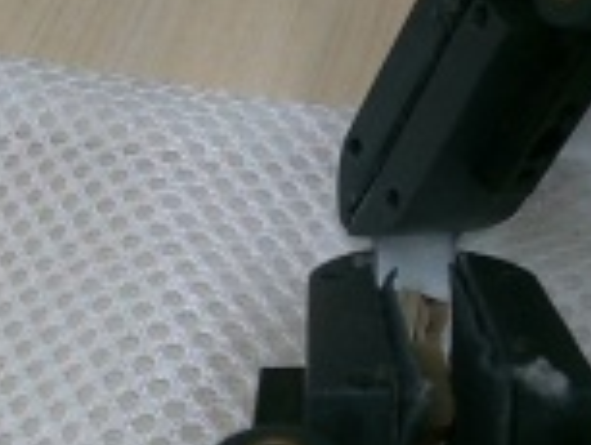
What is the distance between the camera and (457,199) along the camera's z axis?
113 mm

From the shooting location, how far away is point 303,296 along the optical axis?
4.98 inches

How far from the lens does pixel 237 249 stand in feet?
0.43

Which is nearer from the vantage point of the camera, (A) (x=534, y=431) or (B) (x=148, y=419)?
(A) (x=534, y=431)

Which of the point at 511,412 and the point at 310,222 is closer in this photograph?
the point at 511,412

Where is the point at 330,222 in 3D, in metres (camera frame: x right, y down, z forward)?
(0.005, 0.000, 0.128)

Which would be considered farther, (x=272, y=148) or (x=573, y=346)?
(x=272, y=148)

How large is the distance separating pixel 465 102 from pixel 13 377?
7.7 cm

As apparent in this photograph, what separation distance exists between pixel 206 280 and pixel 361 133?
33 mm

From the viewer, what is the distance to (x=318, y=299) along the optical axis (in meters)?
0.09

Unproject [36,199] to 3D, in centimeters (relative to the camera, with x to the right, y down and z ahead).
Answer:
(-4.2, -0.4, 14.0)

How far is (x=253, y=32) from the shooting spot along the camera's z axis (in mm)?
161

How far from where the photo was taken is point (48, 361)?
12.8cm

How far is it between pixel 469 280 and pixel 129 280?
0.200 feet

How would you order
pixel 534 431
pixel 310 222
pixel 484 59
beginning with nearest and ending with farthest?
pixel 534 431 → pixel 484 59 → pixel 310 222

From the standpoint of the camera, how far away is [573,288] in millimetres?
121

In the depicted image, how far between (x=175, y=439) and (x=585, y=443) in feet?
0.21

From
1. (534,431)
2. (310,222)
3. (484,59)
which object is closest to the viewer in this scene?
(534,431)

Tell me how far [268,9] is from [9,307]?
0.07 meters

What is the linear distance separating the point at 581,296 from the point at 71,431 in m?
0.08

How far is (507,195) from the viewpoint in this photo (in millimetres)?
112

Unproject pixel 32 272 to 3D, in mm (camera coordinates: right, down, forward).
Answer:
(-41, 8, 135)

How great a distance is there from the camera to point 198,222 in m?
0.13
